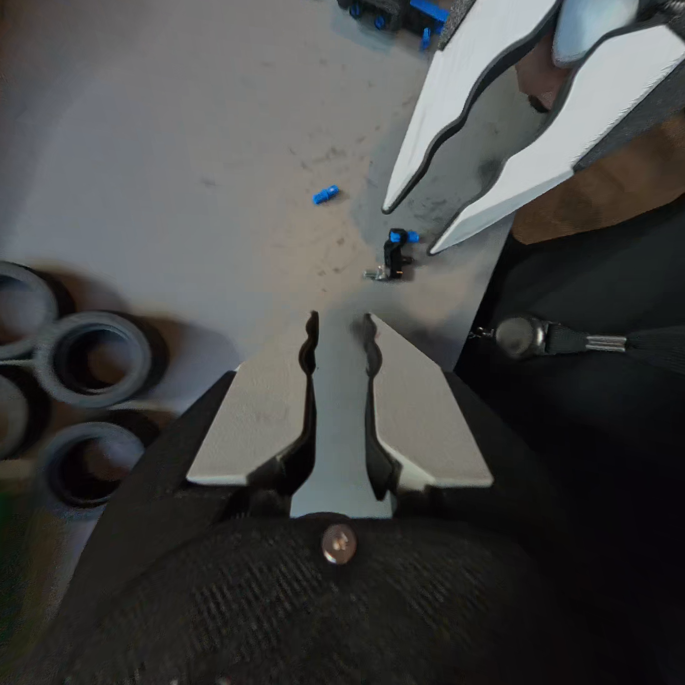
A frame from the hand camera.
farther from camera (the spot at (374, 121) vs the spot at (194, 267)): The spot at (374, 121).
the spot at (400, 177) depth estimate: 14.3 centimeters.
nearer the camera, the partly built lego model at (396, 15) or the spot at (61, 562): The spot at (61, 562).
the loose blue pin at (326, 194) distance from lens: 16.8 centimeters.
